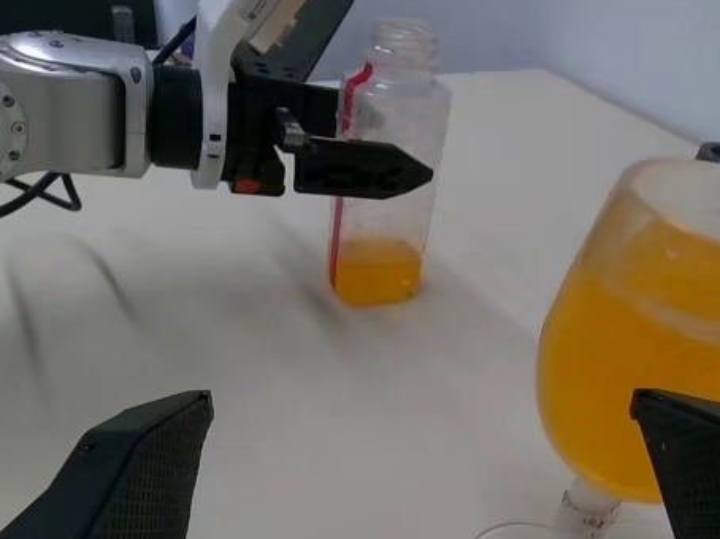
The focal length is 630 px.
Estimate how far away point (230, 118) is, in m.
0.308
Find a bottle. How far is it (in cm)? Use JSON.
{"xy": [394, 100], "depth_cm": 31.4}
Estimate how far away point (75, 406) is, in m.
0.306
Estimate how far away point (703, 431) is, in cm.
8.5
